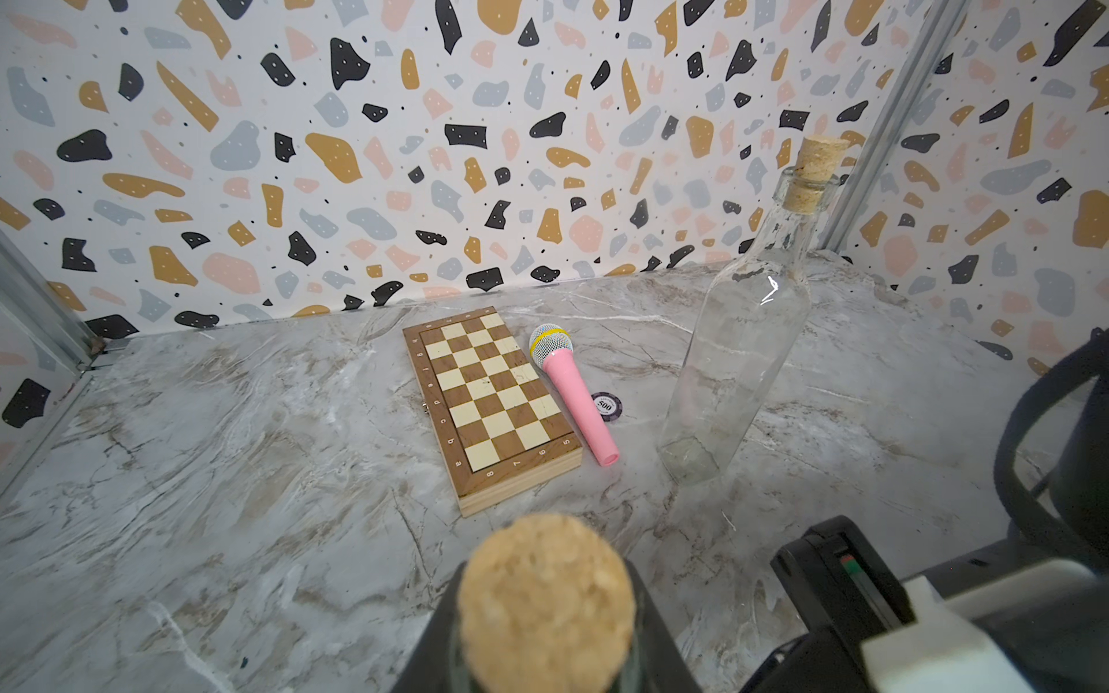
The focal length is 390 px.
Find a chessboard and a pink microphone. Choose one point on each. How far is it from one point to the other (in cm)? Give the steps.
Chessboard: at (510, 443), depth ≈ 36.3 cm
Pink microphone: at (552, 350), depth ≈ 44.1 cm
Gap across the image ≈ 9.3 cm
Depth gap = 44.1 − 36.3 = 7.8 cm
Distance = √(gap across the image² + depth gap²) = √(9.3² + 7.8²) = 12.1 cm
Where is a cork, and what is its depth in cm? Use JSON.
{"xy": [822, 150], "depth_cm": 20.7}
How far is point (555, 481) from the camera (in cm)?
37.2
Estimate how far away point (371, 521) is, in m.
0.339
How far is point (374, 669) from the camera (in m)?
0.267
